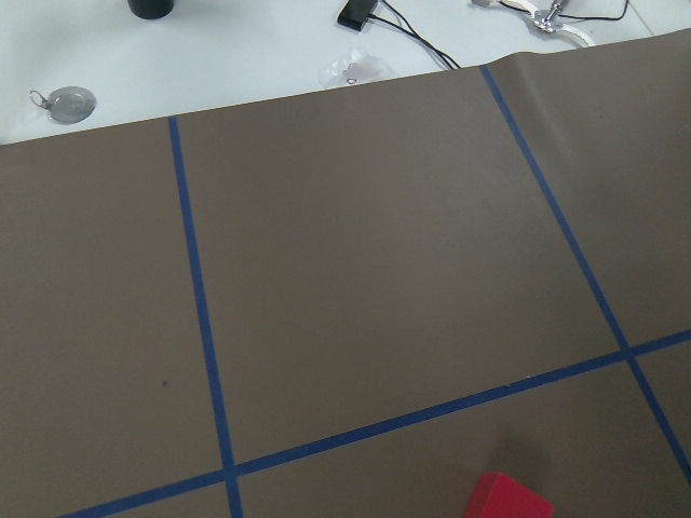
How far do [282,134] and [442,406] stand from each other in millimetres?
355

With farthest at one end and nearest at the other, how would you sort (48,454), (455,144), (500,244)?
(455,144), (500,244), (48,454)

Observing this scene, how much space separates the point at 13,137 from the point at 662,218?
2.635 feet

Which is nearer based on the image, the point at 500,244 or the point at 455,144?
the point at 500,244

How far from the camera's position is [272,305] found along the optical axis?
0.509 metres

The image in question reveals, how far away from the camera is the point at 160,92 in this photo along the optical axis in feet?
2.258

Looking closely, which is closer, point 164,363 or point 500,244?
point 164,363

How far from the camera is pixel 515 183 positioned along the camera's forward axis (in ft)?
1.936

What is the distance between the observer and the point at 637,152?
622mm

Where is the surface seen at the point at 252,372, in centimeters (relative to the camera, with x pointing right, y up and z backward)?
(-8.9, -10.7, -48.0)

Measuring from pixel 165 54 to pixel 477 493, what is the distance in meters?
0.685

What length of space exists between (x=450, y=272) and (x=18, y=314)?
436 millimetres

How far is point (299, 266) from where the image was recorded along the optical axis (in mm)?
529

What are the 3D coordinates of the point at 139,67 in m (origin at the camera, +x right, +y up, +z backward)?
(-0.290, 0.273, -0.706)

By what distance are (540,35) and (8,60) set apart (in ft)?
2.544

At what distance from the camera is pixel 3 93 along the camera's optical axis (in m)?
0.671

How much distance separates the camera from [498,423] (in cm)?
47.5

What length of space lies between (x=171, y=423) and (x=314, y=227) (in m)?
0.242

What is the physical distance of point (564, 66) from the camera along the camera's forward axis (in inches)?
26.58

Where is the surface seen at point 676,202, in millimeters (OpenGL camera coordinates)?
(394, 70, -595)

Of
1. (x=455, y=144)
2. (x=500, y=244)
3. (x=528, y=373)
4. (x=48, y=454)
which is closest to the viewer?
(x=48, y=454)

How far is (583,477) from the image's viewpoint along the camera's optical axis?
0.460m

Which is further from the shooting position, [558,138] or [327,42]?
[327,42]
